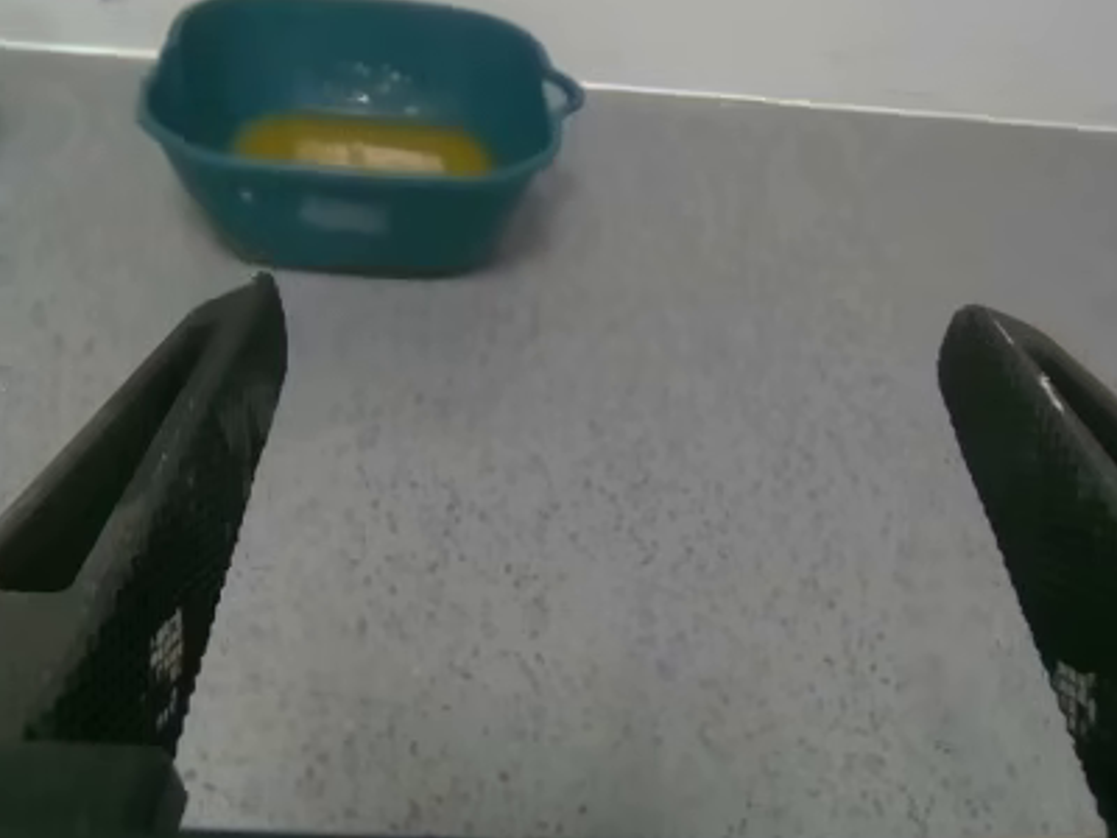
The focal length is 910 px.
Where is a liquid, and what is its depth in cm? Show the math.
Location: (395, 146)
Edges: (236, 134), (487, 153)
Span in the image = sqrt((487 - 236)^2 + (153 - 134)^2) = 252 px
True span: about 15.3 cm
Depth = focal length * true span / span in the image = 910 * 15.3 / 252 = 55.2 cm
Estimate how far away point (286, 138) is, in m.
0.564
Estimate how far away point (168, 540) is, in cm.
8.6
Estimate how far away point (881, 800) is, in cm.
30.4
